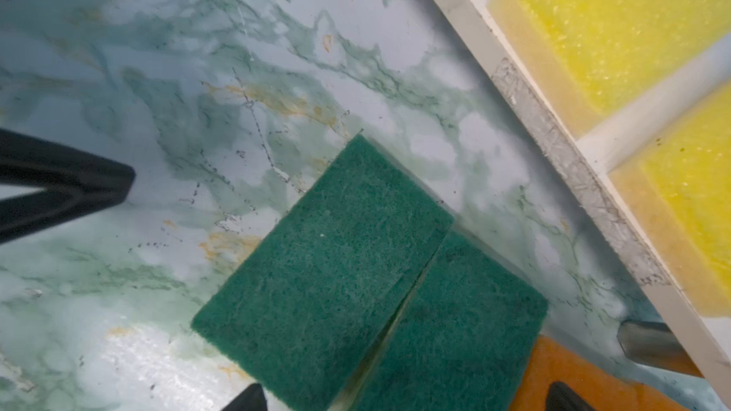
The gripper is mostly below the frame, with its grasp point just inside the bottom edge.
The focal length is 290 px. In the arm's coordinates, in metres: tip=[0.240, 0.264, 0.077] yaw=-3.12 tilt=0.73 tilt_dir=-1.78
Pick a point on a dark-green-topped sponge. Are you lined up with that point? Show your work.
Dark-green-topped sponge: at (298, 314)
Going straight down, the gripper lands at: (384, 370)
Gap right in the image ~ -0.040 m
Gap up in the image ~ 0.024 m
Image right, in the arm's axes = (cos(yaw), sin(yaw)) = (cos(-3.12), sin(-3.12)) = (-1.000, -0.022)
Image up, in the arm's axes = (-sin(yaw), cos(yaw)) = (0.022, -1.000)
Move = gap right * image right + gap up * image up = -0.040 * (-1.000, -0.022) + 0.024 * (0.022, -1.000) = (0.041, -0.023) m
Target = tip + move = (0.240, 0.264) + (0.041, -0.023) = (0.281, 0.241) m
Distance to move = sqrt(0.041**2 + (-0.023)**2) = 0.047 m
Lined up (within 0.02 m)? 0.047 >= 0.02, so no
